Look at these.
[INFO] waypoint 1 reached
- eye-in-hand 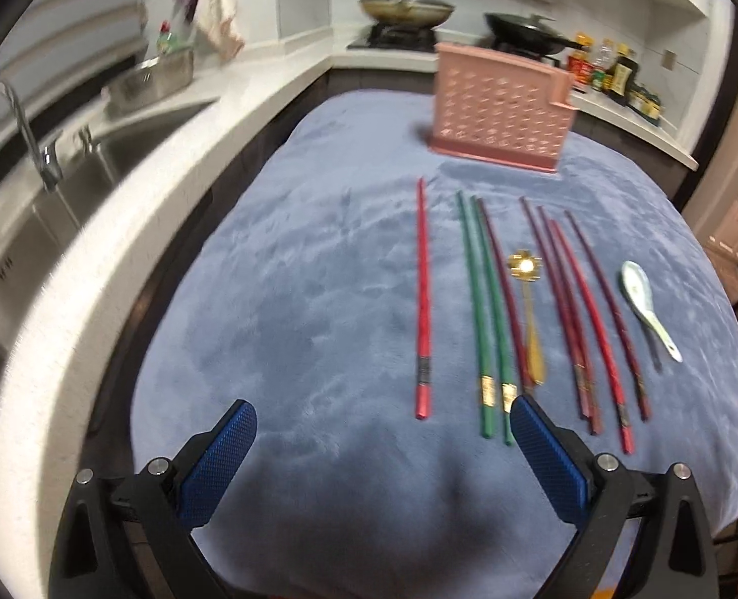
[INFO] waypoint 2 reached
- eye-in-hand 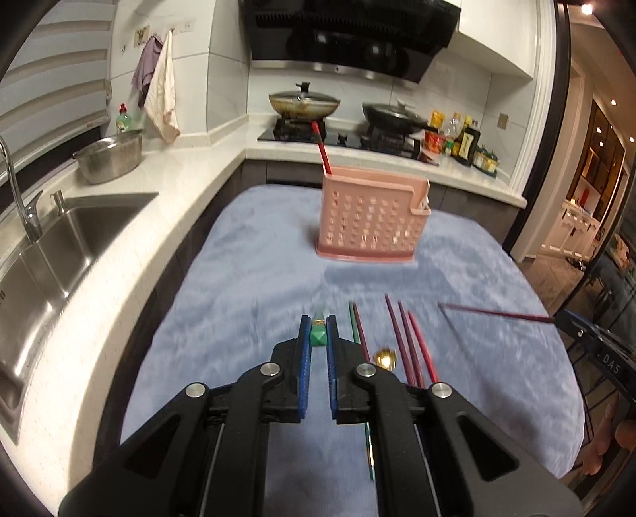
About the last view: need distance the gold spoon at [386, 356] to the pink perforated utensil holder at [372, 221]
20.7 cm
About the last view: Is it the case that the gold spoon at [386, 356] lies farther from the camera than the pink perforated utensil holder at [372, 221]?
Nope
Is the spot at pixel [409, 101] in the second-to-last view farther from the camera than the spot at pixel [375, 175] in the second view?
Yep
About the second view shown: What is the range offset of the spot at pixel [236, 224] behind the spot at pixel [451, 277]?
7.1 cm
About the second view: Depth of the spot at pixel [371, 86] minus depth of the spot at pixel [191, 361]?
84.7 cm
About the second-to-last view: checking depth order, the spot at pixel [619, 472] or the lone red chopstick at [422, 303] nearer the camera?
The spot at pixel [619, 472]
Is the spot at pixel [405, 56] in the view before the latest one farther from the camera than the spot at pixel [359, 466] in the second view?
Yep
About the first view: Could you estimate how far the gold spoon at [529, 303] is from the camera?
22.3 cm
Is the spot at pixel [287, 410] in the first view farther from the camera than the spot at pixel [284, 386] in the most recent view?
Yep
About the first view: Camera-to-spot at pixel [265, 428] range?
17.1 cm
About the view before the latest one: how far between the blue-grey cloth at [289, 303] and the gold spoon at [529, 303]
18.4 cm
